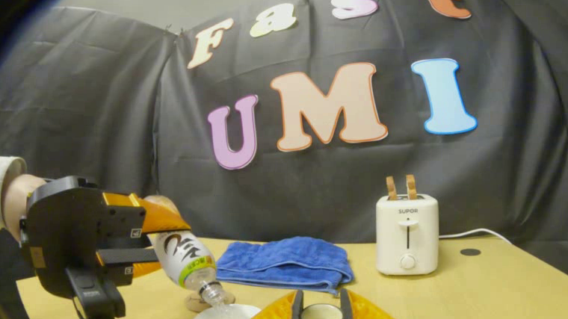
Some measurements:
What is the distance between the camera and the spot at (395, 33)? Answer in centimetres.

71.2 centimetres

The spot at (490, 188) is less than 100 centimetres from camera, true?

yes

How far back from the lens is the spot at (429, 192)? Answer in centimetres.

59.7 centimetres

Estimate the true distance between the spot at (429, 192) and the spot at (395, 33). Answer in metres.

0.666 metres

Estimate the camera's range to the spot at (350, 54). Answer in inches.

31.1 inches

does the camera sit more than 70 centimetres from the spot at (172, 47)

yes

